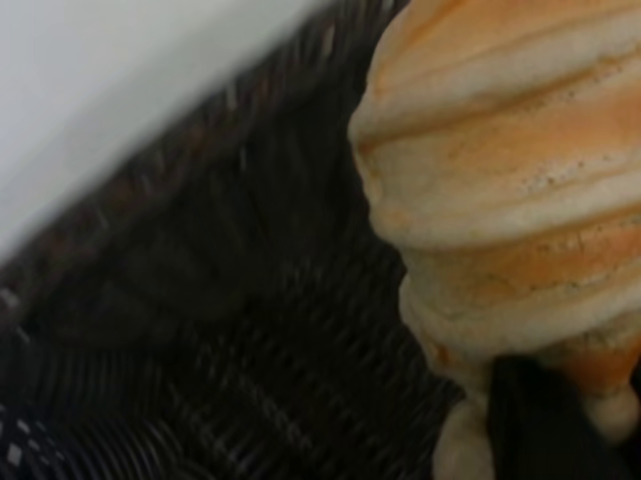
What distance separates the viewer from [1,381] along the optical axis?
0.209 metres

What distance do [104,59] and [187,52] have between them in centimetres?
3.5

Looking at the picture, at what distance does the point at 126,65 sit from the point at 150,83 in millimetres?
14

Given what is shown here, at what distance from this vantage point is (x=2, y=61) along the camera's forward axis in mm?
255

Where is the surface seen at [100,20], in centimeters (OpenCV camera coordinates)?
(-9.6, -9.6, 26.3)

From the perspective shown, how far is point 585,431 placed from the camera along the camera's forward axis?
0.094m

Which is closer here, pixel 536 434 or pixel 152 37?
pixel 536 434

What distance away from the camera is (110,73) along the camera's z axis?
25.5 cm

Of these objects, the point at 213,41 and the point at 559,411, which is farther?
the point at 213,41

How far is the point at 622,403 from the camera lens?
0.335 ft

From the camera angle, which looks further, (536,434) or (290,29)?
(290,29)

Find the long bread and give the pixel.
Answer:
(511,190)

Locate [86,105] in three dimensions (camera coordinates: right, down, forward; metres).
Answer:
(-0.097, -0.058, 0.250)

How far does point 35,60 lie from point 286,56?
0.342 ft

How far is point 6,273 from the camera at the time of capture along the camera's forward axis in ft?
0.708

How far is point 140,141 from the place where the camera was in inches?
9.61

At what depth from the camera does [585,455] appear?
3.47 inches
